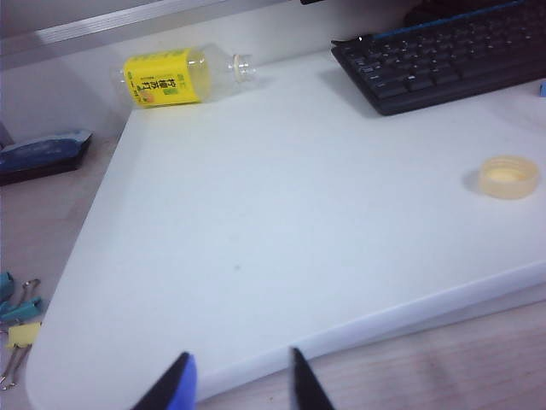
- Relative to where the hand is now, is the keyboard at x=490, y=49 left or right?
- right
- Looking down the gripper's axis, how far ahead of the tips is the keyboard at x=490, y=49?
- roughly 34.0 centimetres
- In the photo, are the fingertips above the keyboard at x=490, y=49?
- no
